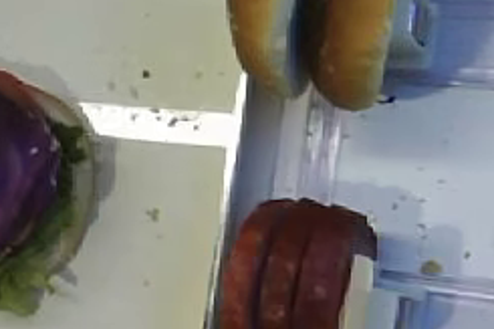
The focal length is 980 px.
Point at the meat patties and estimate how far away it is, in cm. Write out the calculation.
Location: (291, 293)
Endpoints: (221, 281), (365, 303)
Size in pixels = √((365 - 221)² + (303 - 281)²) = 146 px
Real size ≈ 4.9 cm
Distance from the camera = focal length · real size / size in pixels = 980 · 4.9 / 146 = 32.9 cm
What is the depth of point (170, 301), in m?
0.407
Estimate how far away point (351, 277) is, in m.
0.332
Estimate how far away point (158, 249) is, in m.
0.413
